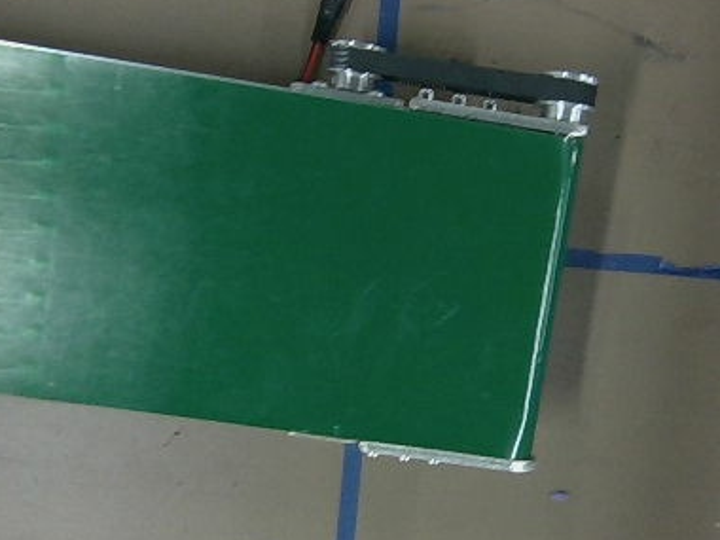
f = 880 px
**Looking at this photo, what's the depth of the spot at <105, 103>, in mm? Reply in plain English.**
The camera sees the spot at <105, 103> at a depth of 379 mm.

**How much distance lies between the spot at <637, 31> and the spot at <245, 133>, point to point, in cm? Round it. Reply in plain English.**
A straight line from the spot at <637, 31> to the spot at <245, 133> would be 21 cm long.

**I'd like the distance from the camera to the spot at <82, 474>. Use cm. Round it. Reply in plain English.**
The depth of the spot at <82, 474> is 47 cm.

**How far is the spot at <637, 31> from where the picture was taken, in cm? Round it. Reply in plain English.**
The spot at <637, 31> sits 44 cm from the camera.

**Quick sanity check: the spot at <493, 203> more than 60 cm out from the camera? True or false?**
False.

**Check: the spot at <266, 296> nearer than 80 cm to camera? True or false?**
True.

